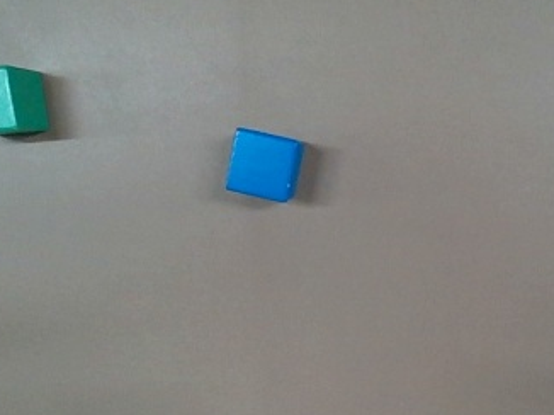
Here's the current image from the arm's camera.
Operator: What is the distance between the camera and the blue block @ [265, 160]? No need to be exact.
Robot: Maybe 51 cm.
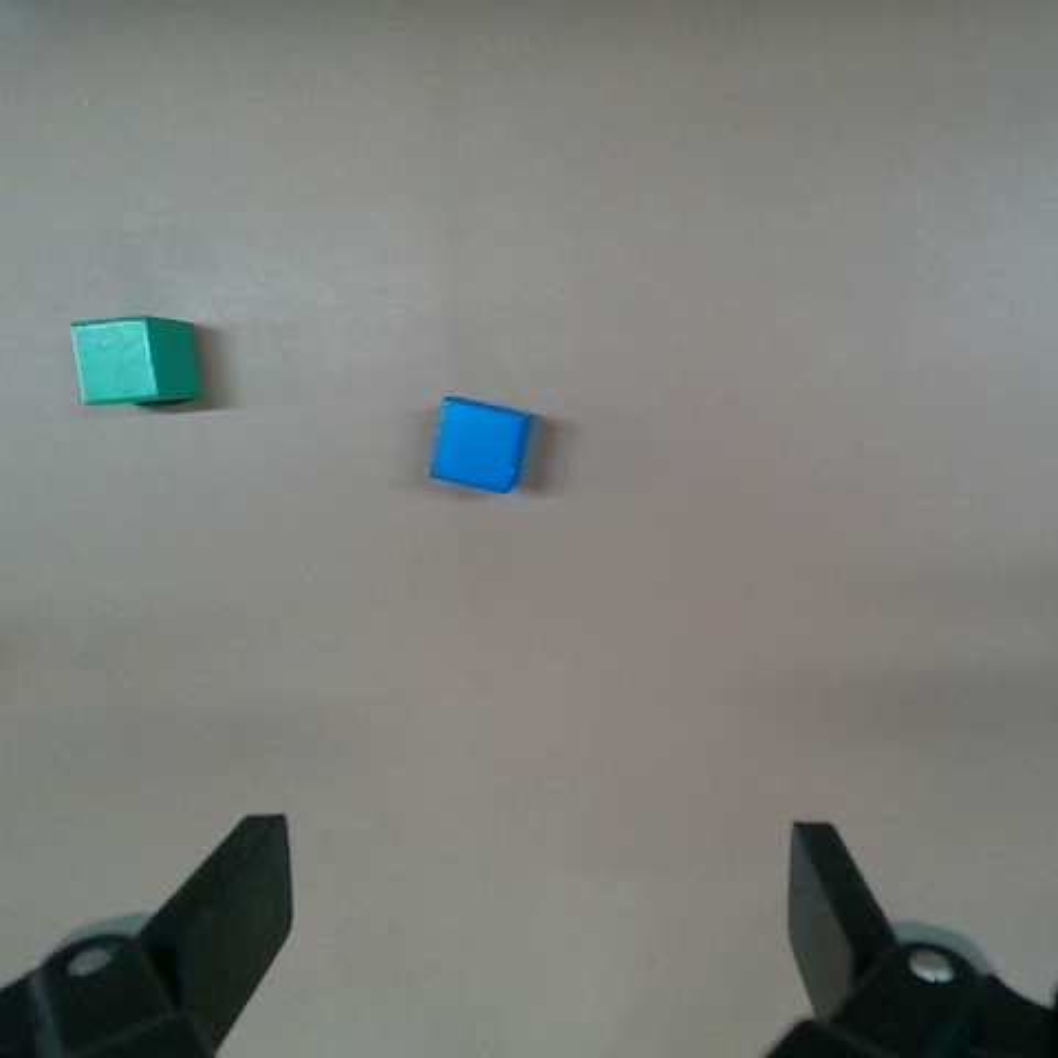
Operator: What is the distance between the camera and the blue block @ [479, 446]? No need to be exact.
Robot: Maybe 51 cm.
